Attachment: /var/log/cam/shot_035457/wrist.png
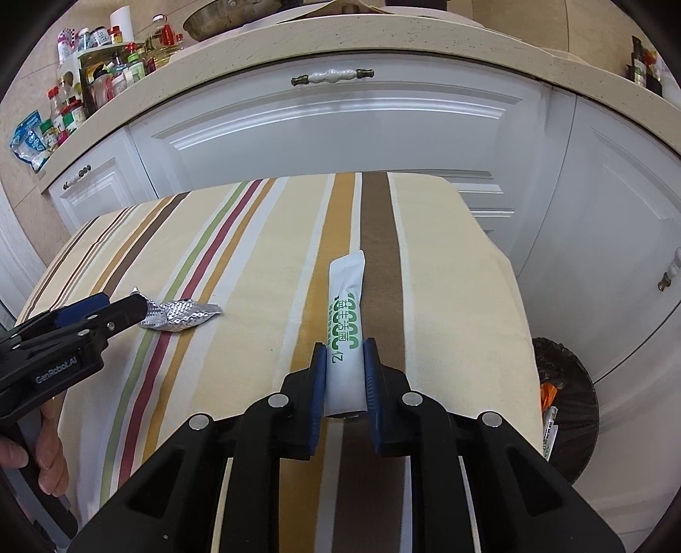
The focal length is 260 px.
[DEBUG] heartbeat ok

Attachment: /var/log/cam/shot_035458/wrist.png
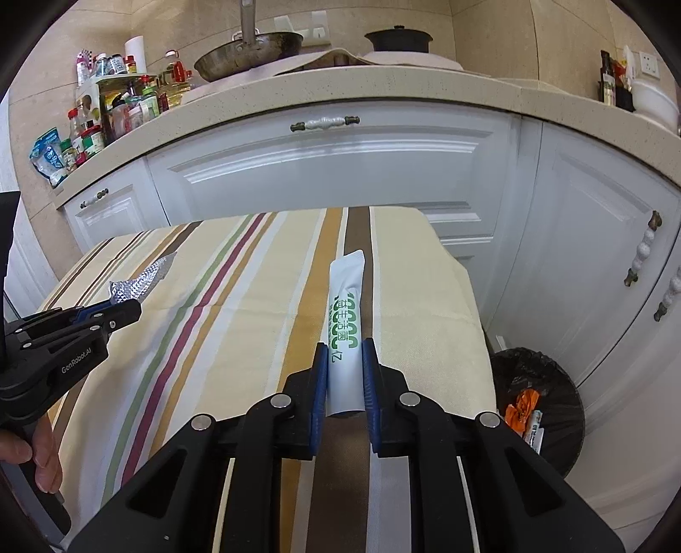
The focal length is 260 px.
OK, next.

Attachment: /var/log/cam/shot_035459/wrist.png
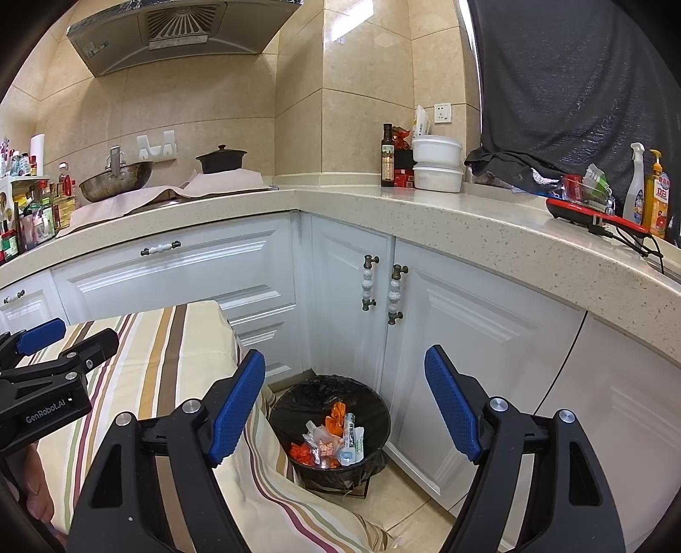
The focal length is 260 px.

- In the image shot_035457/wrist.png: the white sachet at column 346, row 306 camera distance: 13 centimeters.
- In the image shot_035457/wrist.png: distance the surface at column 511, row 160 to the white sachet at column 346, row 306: 49 centimeters.
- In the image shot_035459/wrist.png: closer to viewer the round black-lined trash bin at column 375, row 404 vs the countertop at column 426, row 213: The countertop.
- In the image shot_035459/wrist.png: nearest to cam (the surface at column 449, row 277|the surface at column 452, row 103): The surface at column 449, row 277.
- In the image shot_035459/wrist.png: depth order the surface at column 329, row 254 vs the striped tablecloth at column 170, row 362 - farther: The surface at column 329, row 254.
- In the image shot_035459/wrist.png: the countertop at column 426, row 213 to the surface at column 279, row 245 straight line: 52 centimeters.
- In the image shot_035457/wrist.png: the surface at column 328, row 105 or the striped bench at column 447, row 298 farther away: The surface at column 328, row 105.
